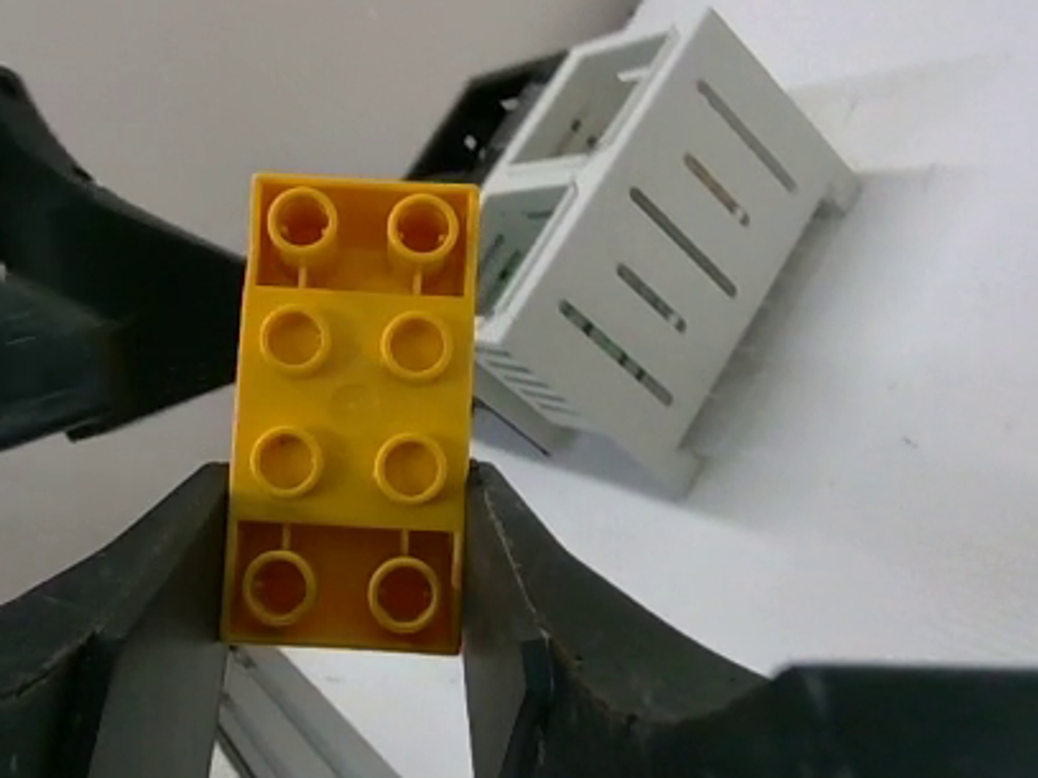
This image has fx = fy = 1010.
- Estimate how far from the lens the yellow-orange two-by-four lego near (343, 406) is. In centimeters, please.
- Approximately 13.1 cm.
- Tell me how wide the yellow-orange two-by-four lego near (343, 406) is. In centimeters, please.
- About 3.1 cm across.
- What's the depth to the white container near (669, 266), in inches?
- The white container near (669, 266) sits about 17.9 in away.
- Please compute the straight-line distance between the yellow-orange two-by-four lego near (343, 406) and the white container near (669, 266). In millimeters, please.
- Roughly 355 mm.
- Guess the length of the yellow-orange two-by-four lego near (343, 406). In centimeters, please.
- My estimate is 6.1 cm.
